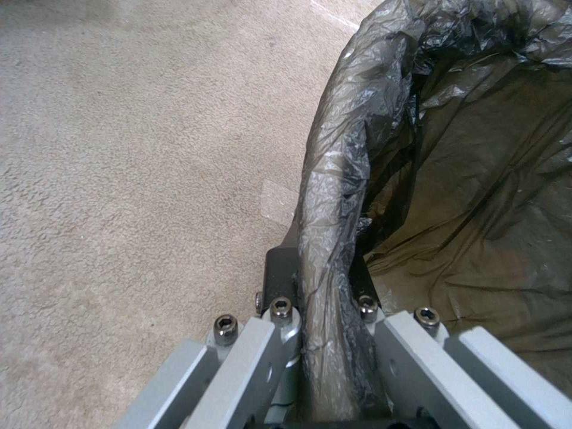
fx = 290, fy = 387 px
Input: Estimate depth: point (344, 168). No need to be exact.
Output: about 12 cm
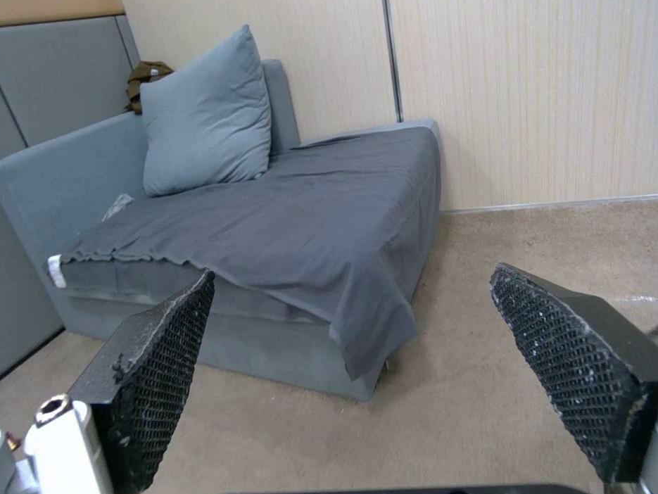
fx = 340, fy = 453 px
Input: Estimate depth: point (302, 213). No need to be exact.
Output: about 80 cm
